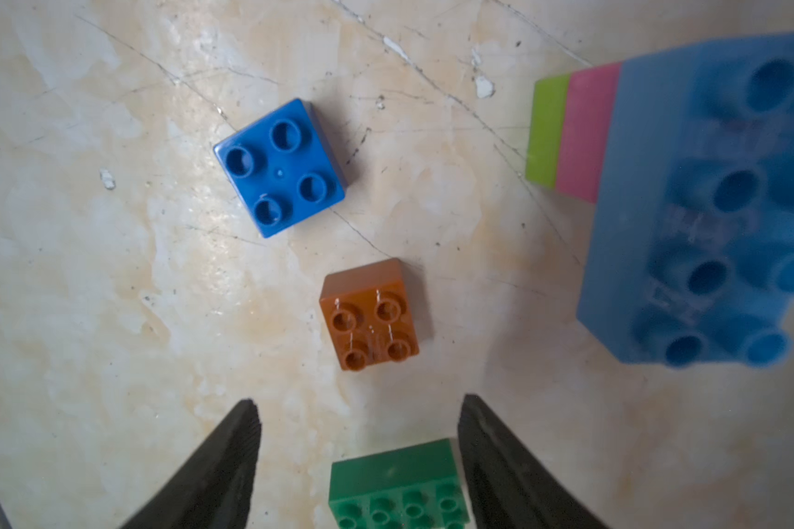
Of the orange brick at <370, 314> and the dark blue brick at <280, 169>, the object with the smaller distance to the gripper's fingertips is the orange brick.
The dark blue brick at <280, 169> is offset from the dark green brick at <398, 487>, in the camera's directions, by 4.5 cm to the left, 12.9 cm up and 4.5 cm back.
